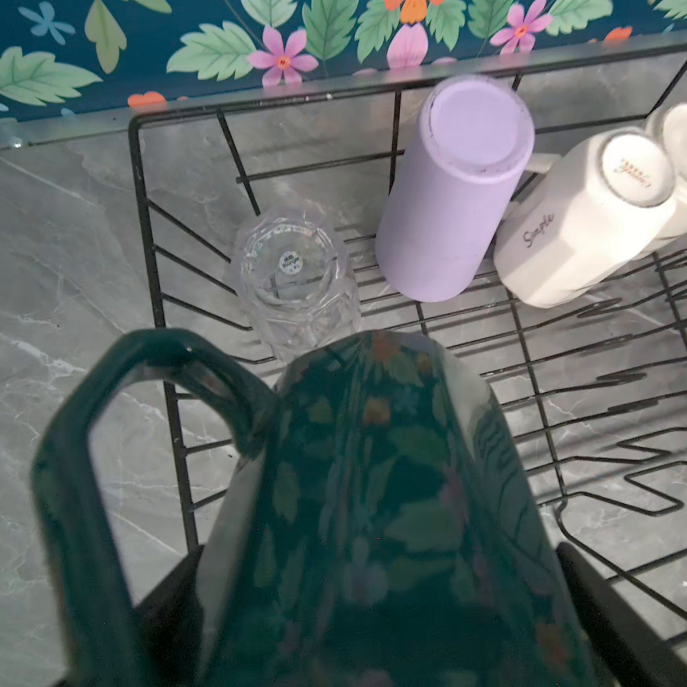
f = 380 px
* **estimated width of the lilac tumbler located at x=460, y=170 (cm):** 6.3
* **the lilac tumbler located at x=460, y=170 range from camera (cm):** 19.0
